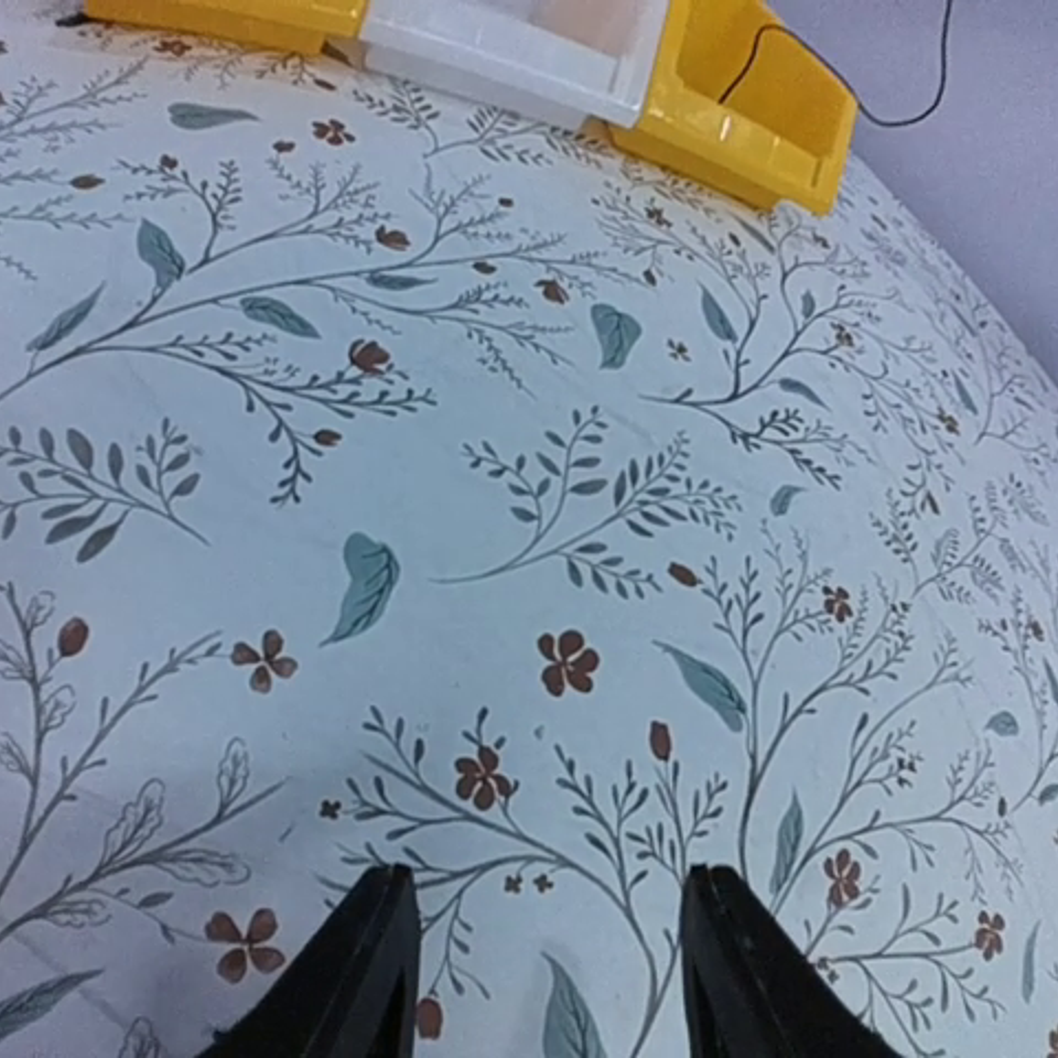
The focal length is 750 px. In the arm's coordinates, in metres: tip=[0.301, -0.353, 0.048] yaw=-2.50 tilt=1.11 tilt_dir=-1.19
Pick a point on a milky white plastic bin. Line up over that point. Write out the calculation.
Milky white plastic bin: at (563, 65)
Where the gripper would land: (438, 917)
Gap right in the image ≈ 0.007 m
Gap up in the image ≈ 0.290 m
Image right, in the arm's axes = (cos(yaw), sin(yaw)) = (cos(-2.50), sin(-2.50)) = (-0.801, -0.598)
Image up, in the arm's axes = (-sin(yaw), cos(yaw)) = (0.598, -0.801)
Move = gap right × image right + gap up × image up = 0.007 × (-0.801, -0.598) + 0.290 × (0.598, -0.801) = (0.168, -0.236) m
New position = tip + move = (0.301, -0.353) + (0.168, -0.236) = (0.469, -0.589) m
Length of the move = √(0.168² + (-0.236)²) = 0.290 m
Already lined up (within 0.02 m)? 0.290 ≥ 0.02, so no
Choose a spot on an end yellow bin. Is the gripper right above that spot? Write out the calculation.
End yellow bin: at (768, 144)
Where the gripper would land: (438, 917)
Gap right in the image ≈ 0.114 m
Gap up in the image ≈ 0.314 m
Image right, in the arm's axes = (cos(yaw), sin(yaw)) = (cos(-2.50), sin(-2.50)) = (-0.801, -0.598)
Image up, in the arm's axes = (-sin(yaw), cos(yaw)) = (0.598, -0.801)
Move = gap right × image right + gap up × image up = 0.114 × (-0.801, -0.598) + 0.314 × (0.598, -0.801) = (0.096, -0.320) m
New position = tip + move = (0.301, -0.353) + (0.096, -0.320) = (0.397, -0.673) m
Length of the move = √(0.096² + (-0.320)²) = 0.334 m
Lined up (within 0.02 m)? 0.334 ≥ 0.02, so no
